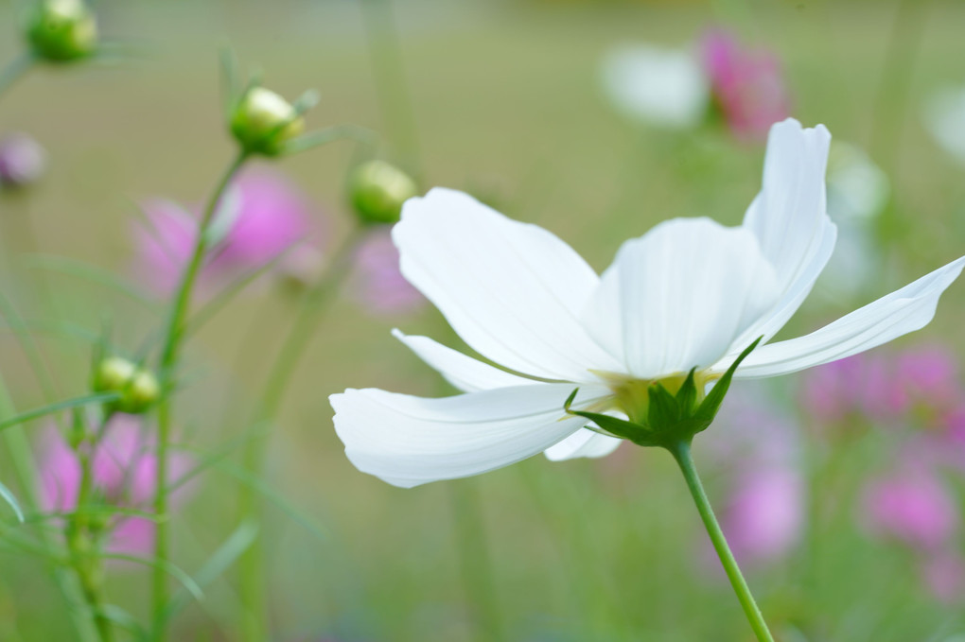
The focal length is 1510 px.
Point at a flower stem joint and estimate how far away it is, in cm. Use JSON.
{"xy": [666, 409], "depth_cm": 19.3}
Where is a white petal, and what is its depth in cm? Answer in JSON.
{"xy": [453, 430], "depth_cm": 19.1}
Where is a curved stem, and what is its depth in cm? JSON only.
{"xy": [166, 383], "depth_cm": 23.0}
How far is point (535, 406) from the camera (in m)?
0.191
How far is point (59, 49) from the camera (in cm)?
25.3
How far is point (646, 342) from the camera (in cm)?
18.9
